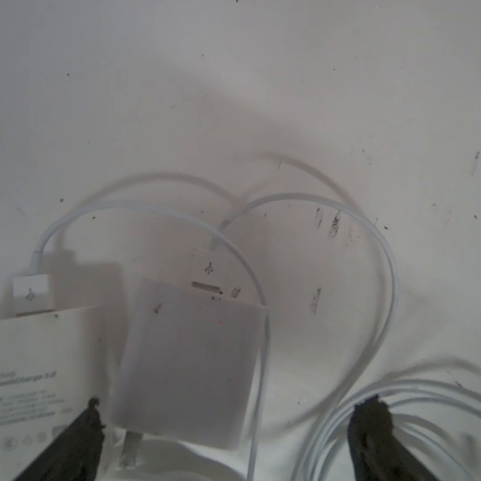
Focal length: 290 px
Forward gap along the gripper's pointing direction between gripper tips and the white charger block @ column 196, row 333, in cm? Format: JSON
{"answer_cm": 2.4}
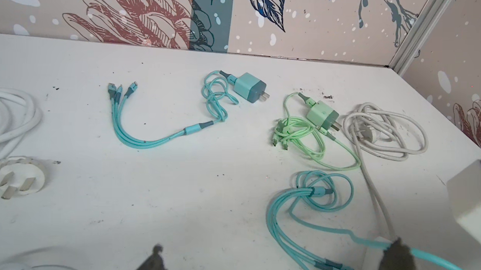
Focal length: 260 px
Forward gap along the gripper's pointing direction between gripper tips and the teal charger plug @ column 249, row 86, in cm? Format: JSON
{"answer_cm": 36.5}
